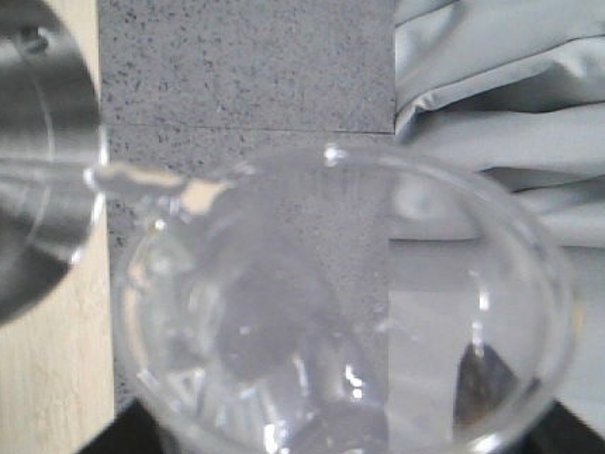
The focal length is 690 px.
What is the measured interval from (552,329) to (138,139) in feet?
0.60

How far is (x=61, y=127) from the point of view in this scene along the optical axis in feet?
0.34

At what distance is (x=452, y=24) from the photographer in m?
0.52

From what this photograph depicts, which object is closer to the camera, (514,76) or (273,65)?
(273,65)

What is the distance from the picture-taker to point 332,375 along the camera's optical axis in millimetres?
100

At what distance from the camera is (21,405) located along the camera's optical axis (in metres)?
0.23

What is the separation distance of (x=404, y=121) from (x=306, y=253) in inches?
17.16

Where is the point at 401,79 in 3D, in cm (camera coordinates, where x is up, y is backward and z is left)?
(11.7, -54.0, -7.9)

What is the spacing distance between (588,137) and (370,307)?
39.7 cm

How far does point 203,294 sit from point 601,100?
0.43 m

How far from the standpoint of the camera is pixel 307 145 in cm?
41.7

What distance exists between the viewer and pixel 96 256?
0.26 m

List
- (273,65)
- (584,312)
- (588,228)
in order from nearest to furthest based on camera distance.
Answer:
(273,65) < (588,228) < (584,312)

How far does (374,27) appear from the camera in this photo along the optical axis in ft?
1.65

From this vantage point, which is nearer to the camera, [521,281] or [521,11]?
[521,281]

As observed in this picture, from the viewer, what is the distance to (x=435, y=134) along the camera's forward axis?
0.53 metres

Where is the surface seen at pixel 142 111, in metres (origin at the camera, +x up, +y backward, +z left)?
(0.050, -0.301, 0.068)

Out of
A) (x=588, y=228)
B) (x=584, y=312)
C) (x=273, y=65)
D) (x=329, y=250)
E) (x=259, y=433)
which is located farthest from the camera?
(x=584, y=312)

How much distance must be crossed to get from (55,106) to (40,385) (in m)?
0.16

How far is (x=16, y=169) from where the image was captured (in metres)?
0.10

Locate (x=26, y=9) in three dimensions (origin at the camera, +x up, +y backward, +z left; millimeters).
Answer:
(29, -95, 37)

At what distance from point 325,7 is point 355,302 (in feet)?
1.18

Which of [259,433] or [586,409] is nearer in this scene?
[259,433]
